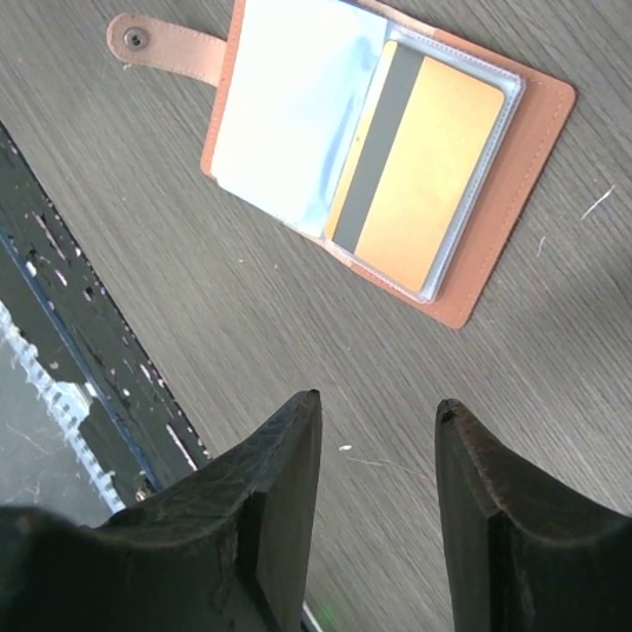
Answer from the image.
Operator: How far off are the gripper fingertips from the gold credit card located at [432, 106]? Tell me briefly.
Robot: The gold credit card located at [432, 106] lies roughly 131 millimeters from the fingertips.
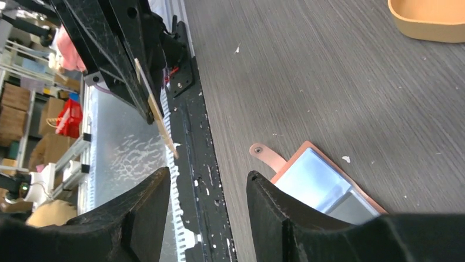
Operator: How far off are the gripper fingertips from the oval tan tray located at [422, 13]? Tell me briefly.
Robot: The oval tan tray located at [422, 13] lies roughly 308 millimeters from the fingertips.
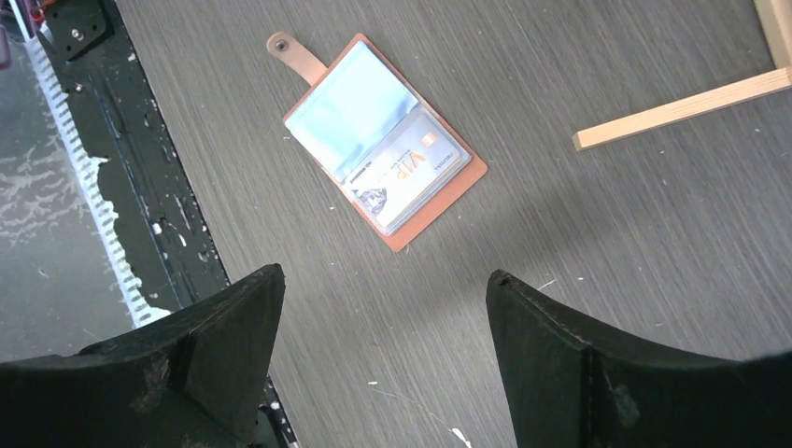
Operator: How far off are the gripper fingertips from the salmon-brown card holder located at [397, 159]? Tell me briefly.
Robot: The salmon-brown card holder located at [397, 159] lies roughly 194 millimeters from the fingertips.
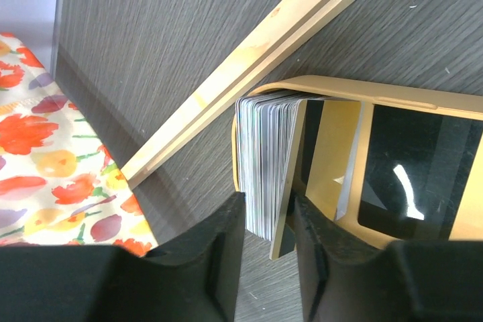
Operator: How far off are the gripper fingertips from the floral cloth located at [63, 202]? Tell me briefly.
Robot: The floral cloth located at [63, 202] lies roughly 212 millimeters from the fingertips.
